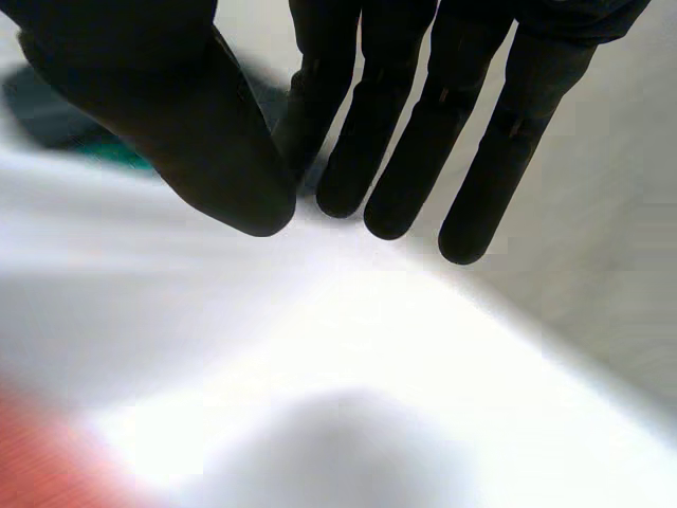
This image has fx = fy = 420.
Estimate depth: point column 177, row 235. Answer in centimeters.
About 36.1 centimeters.
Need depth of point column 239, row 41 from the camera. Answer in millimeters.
Somewhere near 710 millimeters.
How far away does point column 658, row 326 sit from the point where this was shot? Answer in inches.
15.9 inches or so.
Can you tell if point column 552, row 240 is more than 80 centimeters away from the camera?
nope
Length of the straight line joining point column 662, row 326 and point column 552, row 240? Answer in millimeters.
It comes to 134 millimeters.
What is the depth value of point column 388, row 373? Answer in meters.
It's about 0.296 meters away.
